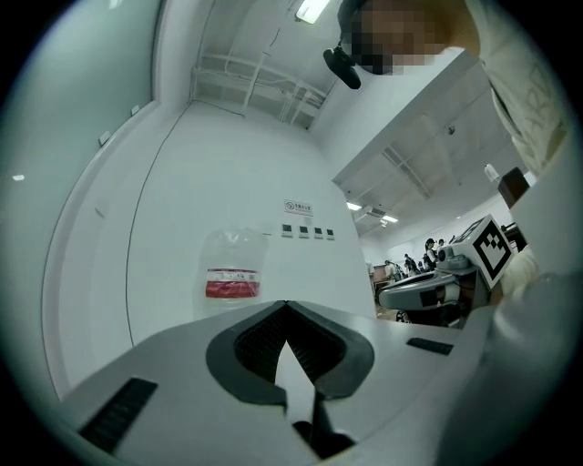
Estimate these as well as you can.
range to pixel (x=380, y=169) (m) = 3.3
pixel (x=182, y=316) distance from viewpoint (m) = 0.5
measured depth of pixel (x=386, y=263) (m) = 6.1
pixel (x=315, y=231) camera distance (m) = 1.1
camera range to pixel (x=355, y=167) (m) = 1.4
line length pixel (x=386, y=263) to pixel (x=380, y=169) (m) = 5.0
